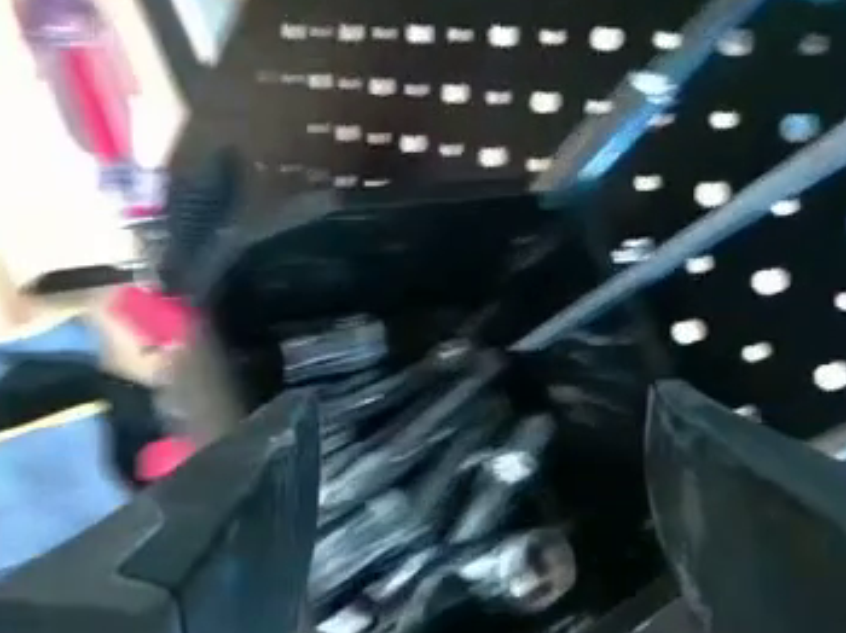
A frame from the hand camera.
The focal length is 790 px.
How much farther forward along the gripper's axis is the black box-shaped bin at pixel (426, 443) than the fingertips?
0.072 m from the fingertips.

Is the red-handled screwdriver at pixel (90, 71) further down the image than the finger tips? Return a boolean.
False.

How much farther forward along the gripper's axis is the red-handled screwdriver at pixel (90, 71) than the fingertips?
0.174 m from the fingertips.

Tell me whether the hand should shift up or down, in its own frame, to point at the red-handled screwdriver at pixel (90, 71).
Move the gripper up.

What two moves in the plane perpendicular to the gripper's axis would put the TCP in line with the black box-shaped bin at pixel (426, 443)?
You'd move 0.004 m to the left and 0.045 m down.

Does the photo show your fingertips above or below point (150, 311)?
In the photo, the fingertips are below point (150, 311).

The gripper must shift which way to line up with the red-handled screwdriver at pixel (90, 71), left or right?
Going by the photo, left.

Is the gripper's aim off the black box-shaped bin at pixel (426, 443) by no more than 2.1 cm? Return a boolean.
False

